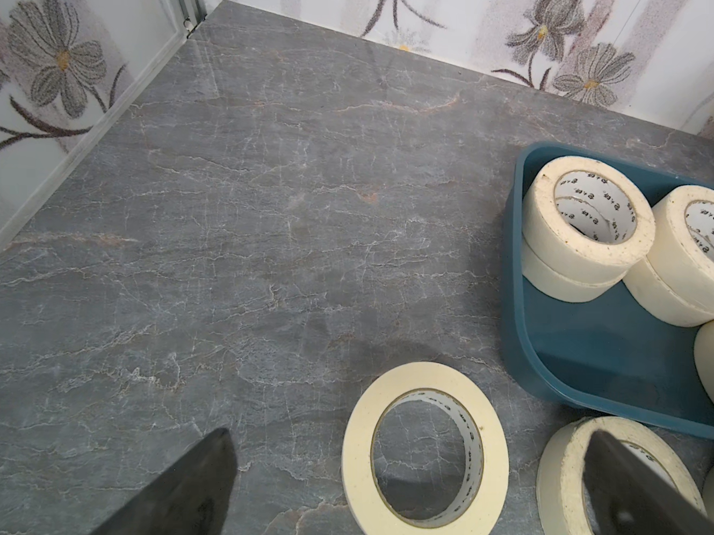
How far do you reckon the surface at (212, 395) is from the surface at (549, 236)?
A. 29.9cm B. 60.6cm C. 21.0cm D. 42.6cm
A. 29.9cm
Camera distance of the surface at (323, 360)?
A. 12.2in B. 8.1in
A. 12.2in
